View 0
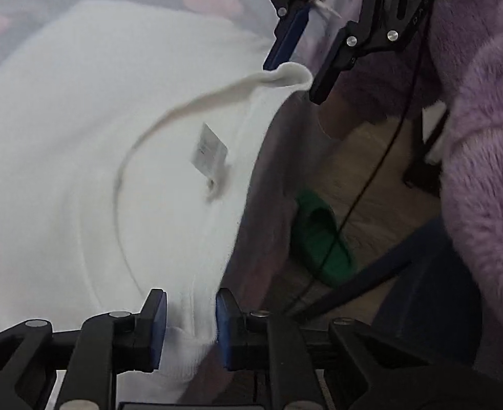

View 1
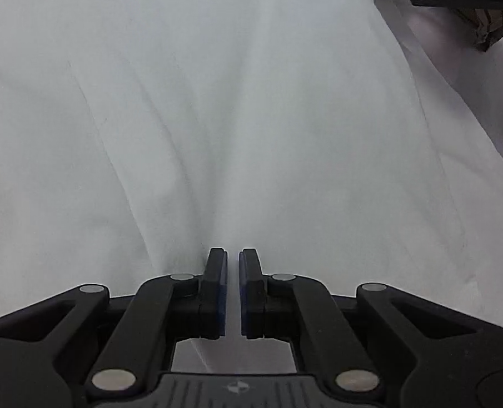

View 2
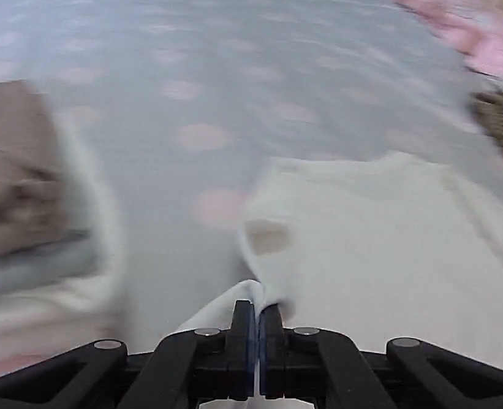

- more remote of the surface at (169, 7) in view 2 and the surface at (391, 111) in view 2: The surface at (169, 7) in view 2.
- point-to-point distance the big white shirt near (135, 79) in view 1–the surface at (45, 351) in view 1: 14.9cm.
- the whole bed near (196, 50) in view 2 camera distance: 85.8cm.
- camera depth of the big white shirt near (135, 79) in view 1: 18.6cm.
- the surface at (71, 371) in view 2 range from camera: 8.0cm.
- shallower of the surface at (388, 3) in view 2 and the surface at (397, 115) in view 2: The surface at (397, 115) in view 2.
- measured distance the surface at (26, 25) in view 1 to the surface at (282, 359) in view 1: 20.6cm.
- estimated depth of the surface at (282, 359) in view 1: 16.4cm.
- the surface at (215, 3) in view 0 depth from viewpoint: 39.2cm.
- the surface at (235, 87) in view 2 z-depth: 75.5cm.
